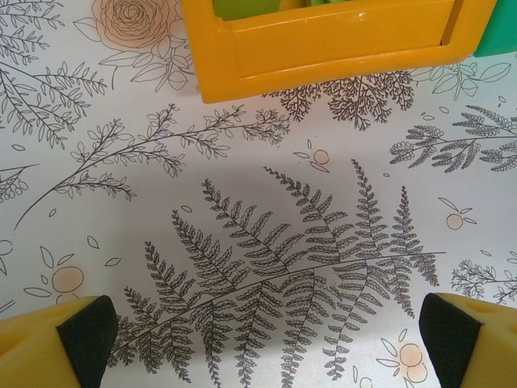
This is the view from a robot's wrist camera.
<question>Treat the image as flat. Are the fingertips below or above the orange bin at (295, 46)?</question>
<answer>Below</answer>
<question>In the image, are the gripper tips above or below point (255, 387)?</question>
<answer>Above</answer>
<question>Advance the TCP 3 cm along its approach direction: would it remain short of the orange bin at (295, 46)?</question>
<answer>Yes</answer>
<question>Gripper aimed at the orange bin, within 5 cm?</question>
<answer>No</answer>
